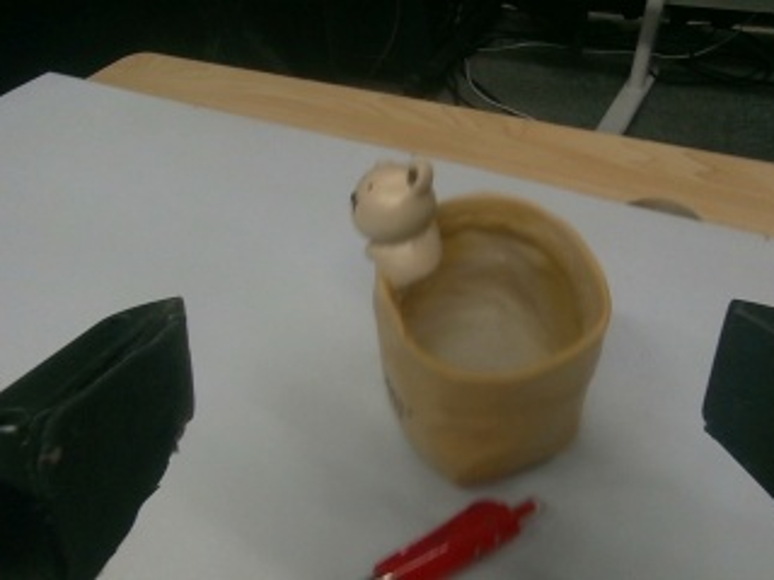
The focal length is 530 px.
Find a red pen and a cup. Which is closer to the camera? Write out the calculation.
Red pen: pixel (484, 525), depth ≈ 17.8 cm
Cup: pixel (492, 329), depth ≈ 23.0 cm
Comparison: 17.8 < 23.0
Closer to the camera: red pen
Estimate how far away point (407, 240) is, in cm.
16.1
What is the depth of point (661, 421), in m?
0.21
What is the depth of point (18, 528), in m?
0.06
